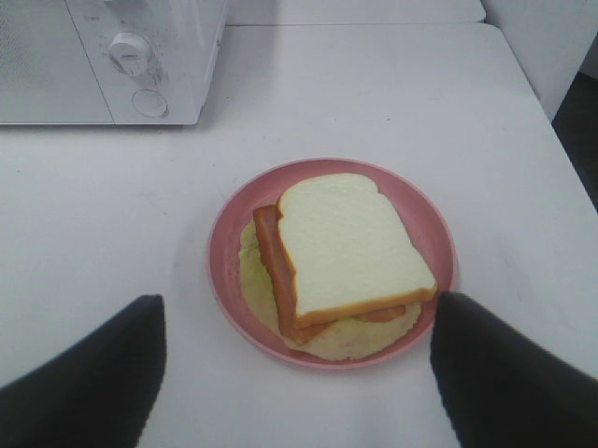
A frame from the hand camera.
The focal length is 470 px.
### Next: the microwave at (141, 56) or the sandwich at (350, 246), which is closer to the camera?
the sandwich

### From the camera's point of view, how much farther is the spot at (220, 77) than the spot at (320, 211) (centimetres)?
about 22.0 cm

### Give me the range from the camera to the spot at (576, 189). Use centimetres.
about 47.7 cm

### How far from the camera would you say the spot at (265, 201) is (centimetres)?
about 44.9 cm

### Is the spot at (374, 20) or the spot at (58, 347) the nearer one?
the spot at (58, 347)

